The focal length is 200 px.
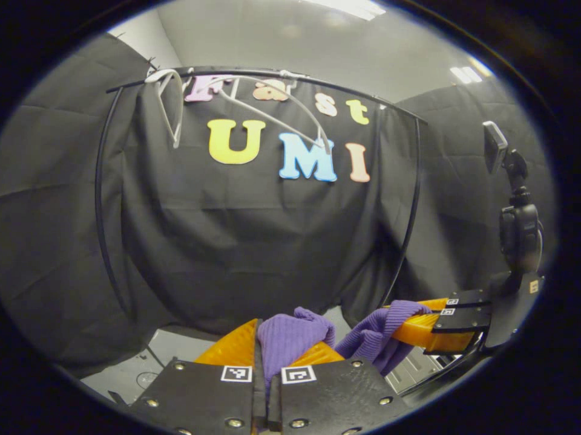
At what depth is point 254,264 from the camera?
804 mm

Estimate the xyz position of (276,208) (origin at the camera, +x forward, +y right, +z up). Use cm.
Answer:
(82.0, -6.0, 4.2)

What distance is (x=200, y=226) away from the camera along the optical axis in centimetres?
71.4

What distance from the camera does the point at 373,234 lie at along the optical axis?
1.019 meters

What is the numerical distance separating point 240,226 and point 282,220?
0.599 feet

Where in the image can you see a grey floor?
[178, 347]

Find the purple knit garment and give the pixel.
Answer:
(293,338)

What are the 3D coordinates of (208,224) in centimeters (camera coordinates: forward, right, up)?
(72.7, -32.8, -3.2)

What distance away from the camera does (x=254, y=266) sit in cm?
80.5

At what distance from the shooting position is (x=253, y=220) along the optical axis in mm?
786

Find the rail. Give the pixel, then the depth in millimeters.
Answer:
(271, 74), 333 millimeters

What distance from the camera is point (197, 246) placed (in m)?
0.715

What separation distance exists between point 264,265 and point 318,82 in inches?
31.17

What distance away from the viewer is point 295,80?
358 millimetres

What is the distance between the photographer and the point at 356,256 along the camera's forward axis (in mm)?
1008
